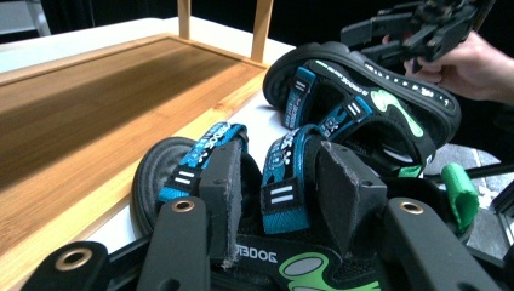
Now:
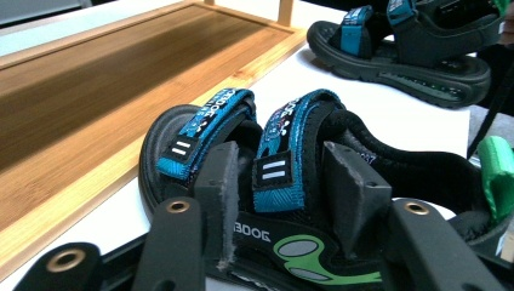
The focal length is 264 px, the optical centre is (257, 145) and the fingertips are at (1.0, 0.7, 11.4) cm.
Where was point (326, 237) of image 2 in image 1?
[331, 252]
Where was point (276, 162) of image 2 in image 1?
[283, 188]
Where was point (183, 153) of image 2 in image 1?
[187, 182]
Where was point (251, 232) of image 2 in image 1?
[258, 254]
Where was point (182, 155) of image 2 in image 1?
[186, 184]
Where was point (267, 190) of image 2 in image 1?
[276, 213]
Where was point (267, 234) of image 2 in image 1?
[274, 255]
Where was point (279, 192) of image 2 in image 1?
[288, 214]
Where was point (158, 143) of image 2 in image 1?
[151, 174]
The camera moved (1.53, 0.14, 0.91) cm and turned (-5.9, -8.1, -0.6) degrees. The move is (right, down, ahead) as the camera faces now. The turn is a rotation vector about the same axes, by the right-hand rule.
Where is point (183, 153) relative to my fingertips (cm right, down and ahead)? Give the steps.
Match in image 1: (187, 182)
Lens distortion: small
With the camera's turn undone = (187, 182) rotated by (5.9, 8.1, 0.6) degrees = (226, 153)
Shift in x = 226 - 183 = 43 px
Pixels from centre = 226 - 257 = -31 px
Depth = (focal length × move right - pixels from centre × move ahead) / shift = (264 × 1.53 - (-31) × 0.91) / 43 = (403.92 - (-28.21)) / 43 = 432.13 / 43 = 10.0 cm
Right of the camera = (x - centre x) × depth / focal length = (183 - 257) × 10.0 / 264 = -2.8 cm
Down from the camera = (y - centre y) × depth / focal length = (153 - 145) × 10.0 / 264 = 0.3 cm
Offset = (right, down, depth) - fingertips = (-2.8, 0.3, 10.0) - (1.0, 0.7, 11.4) = (-3.8, -0.4, -1.4) cm
Is that point where the fingertips would close? maybe
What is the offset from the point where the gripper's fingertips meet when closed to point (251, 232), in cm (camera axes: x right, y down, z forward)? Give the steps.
Match in image 1: (258, 254)
Lens distortion: small
With the camera's turn undone = (258, 254) rotated by (5.9, 8.1, 0.6) degrees = (294, 224)
Shift in x = 294 - 251 = 43 px
Pixels from centre = 294 - 257 = 37 px
Depth = (focal length × move right - pixels from centre × move ahead) / shift = (264 × 1.53 - 37 × 0.91) / 43 = (403.92 - 33.67) / 43 = 370.25 / 43 = 8.6 cm
Right of the camera = (x - centre x) × depth / focal length = (251 - 257) × 8.6 / 264 = -0.2 cm
Down from the camera = (y - centre y) × depth / focal length = (232 - 145) × 8.6 / 264 = 2.8 cm
Offset = (right, down, depth) - fingertips = (-0.2, 2.8, 8.6) - (1.0, 0.7, 11.4) = (-1.2, 2.1, -2.8) cm
Is that point where the fingertips would close? maybe
